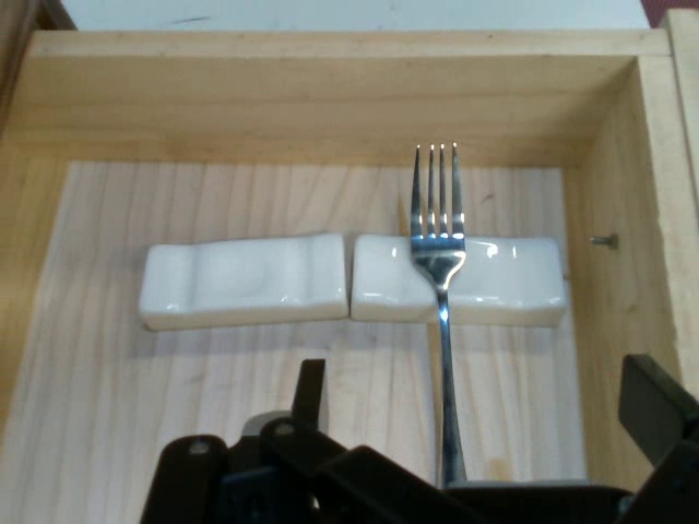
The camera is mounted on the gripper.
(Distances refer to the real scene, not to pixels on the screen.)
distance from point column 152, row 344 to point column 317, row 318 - 87 mm
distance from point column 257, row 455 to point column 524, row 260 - 231 mm
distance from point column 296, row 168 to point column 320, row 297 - 90 mm
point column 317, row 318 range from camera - 339 mm
